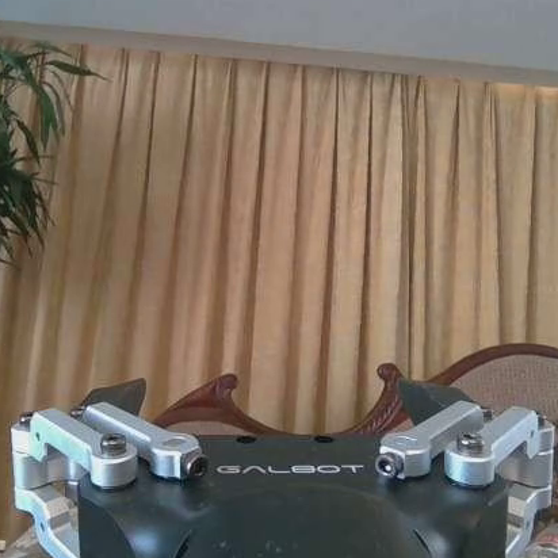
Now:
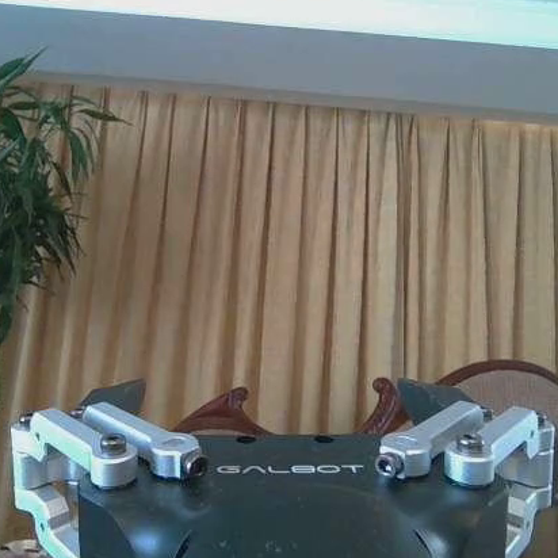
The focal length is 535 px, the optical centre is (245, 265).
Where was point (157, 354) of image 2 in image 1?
[139, 337]
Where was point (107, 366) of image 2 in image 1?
[84, 351]
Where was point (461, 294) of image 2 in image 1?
[470, 272]
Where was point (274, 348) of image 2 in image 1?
[267, 331]
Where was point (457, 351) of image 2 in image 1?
[466, 334]
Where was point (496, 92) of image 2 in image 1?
[515, 47]
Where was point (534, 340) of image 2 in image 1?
[549, 322]
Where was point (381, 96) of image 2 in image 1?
[386, 53]
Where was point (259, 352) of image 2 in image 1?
[251, 336]
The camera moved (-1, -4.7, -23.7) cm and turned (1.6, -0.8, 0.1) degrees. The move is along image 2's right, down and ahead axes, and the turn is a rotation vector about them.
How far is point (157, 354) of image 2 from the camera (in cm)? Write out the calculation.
In image 1: (139, 337)
Lens distortion: small
With the camera's turn undone = (139, 337) rotated by (-1.6, 0.8, -0.1) degrees = (146, 352)
Shift in x = 146 − 157 = -11 px
Pixels from centre = 146 − 245 = -99 px
Depth = (focal length × move right − pixels from centre × move ahead) / shift = (535 × (-1) − (-99) × (-23.7)) / (-11) = (-535 − 2346.3) / (-11) = -2881.3 / (-11) = 261.9 cm
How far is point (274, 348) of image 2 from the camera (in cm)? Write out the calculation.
In image 1: (267, 331)
Lens distortion: small
With the camera's turn undone = (267, 331) rotated by (-1.6, 0.8, -0.1) degrees = (275, 346)
Shift in y = 346 − 348 = -2 px, too small to triangulate
Depth by eye ≈ 259.4 cm
